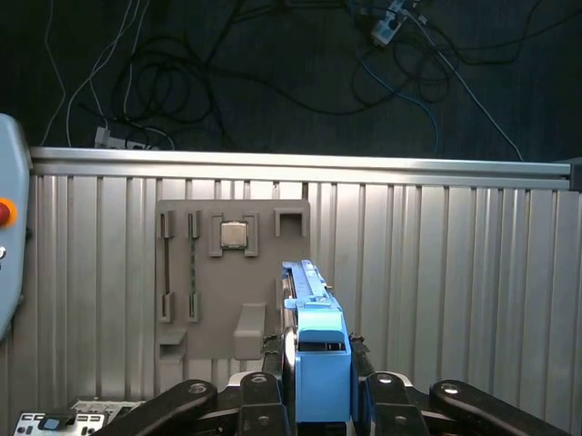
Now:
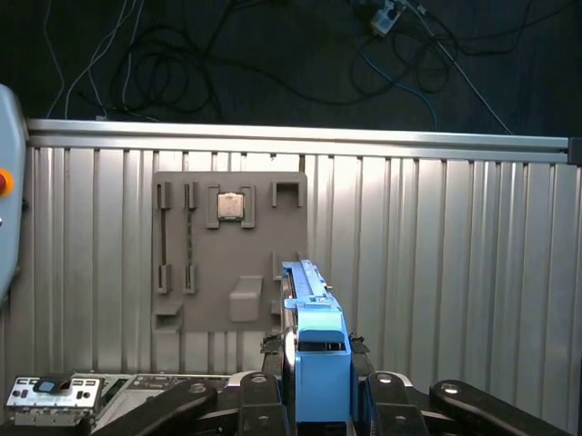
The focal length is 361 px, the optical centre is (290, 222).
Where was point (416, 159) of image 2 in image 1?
[419, 186]
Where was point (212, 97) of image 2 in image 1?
[213, 108]
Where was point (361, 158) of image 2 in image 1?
[364, 185]
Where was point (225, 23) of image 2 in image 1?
[225, 33]
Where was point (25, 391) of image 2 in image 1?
[30, 427]
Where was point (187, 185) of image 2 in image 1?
[191, 214]
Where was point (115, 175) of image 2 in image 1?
[118, 203]
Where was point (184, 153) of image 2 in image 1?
[187, 180]
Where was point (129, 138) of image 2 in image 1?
[132, 165]
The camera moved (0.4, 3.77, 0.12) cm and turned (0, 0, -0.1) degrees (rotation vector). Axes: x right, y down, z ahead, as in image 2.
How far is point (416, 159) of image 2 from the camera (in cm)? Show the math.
In image 1: (419, 186)
Lens distortion: small
Corrected for the turn = (419, 186) rotated by (0, 0, 0.1) degrees = (419, 186)
Disparity in y = 186 − 159 = 27 px
Pixels from centre = 186 − 222 = -36 px
Depth = (focal length × move down − pixels from centre × move ahead) ÷ disparity = (361 × 3.77 − (-36) × 0.12) ÷ 27 = (1360.97 − (-4.32)) ÷ 27 = 1365.29 ÷ 27 = 50.6 cm
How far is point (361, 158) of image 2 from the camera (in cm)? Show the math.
In image 1: (364, 185)
Lens distortion: small
Corrected for the turn = (364, 185) rotated by (0, 0, 0.1) degrees = (364, 185)
Disparity in y = 185 − 158 = 27 px
Pixels from centre = 185 − 222 = -37 px
Depth = (focal length × move down − pixels from centre × move ahead) ÷ disparity = (361 × 3.77 − (-37) × 0.12) ÷ 27 = (1360.97 − (-4.44)) ÷ 27 = 1365.41 ÷ 27 = 50.6 cm
